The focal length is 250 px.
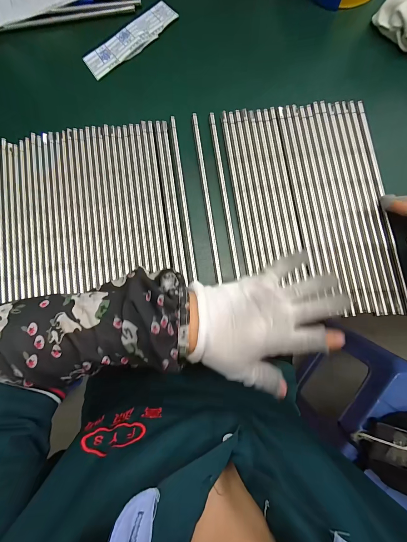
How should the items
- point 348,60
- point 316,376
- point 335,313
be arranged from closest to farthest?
1. point 335,313
2. point 348,60
3. point 316,376

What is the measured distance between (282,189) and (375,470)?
0.596m

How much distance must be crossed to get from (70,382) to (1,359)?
5.7cm

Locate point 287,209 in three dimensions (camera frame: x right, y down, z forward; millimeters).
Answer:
(94, -69, 284)

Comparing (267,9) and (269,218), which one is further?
(267,9)

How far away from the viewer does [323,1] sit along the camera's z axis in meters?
0.300

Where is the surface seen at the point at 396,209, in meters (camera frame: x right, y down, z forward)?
(0.186, -0.060, 0.241)

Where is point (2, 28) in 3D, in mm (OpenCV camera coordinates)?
(-272, -328, 344)

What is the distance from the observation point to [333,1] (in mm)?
297

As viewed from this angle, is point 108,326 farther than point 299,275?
No

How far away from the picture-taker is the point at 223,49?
1.071ft

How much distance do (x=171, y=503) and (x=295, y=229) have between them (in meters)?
0.253

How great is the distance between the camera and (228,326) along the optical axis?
8.59 inches

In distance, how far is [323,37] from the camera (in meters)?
0.310

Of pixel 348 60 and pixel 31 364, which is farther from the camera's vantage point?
pixel 348 60

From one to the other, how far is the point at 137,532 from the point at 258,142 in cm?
34.2

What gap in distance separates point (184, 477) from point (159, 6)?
0.506 metres

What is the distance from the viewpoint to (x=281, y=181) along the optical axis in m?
0.287

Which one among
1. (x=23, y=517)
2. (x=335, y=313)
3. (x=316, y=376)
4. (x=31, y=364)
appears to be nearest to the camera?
(x=23, y=517)

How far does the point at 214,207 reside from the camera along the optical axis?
29.5 centimetres

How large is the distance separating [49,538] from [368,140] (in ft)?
1.357

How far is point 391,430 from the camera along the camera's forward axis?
491 millimetres

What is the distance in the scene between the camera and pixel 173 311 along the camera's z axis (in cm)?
20.6
